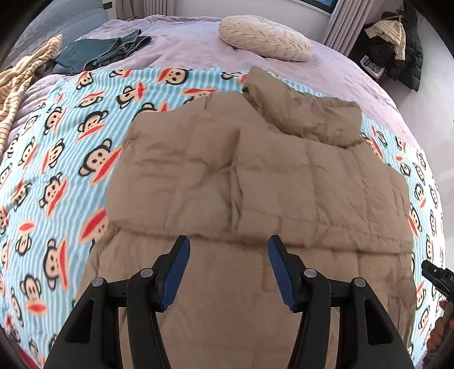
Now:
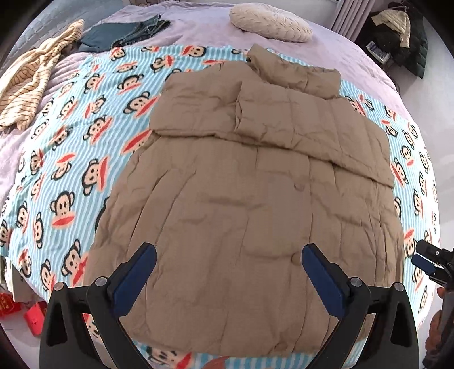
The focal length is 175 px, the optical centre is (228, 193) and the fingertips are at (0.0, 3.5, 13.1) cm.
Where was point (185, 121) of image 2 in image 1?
[155, 211]
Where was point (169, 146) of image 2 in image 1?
[136, 248]
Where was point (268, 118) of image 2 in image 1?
[282, 201]
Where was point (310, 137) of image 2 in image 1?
[338, 223]
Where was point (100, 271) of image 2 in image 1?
out of view
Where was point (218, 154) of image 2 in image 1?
[207, 270]
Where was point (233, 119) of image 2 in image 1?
[227, 206]
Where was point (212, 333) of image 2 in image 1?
out of view
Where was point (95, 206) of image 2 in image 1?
[64, 306]
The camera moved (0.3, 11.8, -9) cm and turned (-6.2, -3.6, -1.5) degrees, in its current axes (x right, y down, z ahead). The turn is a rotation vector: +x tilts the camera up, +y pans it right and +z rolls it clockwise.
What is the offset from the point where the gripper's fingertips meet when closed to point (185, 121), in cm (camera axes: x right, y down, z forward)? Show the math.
In image 1: (155, 211)
Lens distortion: too large to triangulate
Depth ≈ 27.2 cm
Right of the camera ≈ -7.2 cm
Down from the camera ≈ -12.1 cm
Offset = (right, down, depth) - fingertips = (-7.2, -12.1, 27.2) - (0.0, 3.5, 13.1) = (-7.2, -15.6, 14.1) cm
If I closed now, would that point be between the fingertips? no
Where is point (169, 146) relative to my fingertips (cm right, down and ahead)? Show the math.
In image 1: (136, 248)
Lens distortion: too large to triangulate
Depth ≈ 27.0 cm
Right of the camera ≈ -9.7 cm
Down from the camera ≈ -7.8 cm
Offset = (right, down, depth) - fingertips = (-9.7, -7.8, 27.0) - (0.0, 3.5, 13.1) = (-9.7, -11.3, 13.9) cm
If I closed now, would that point be between the fingertips? no
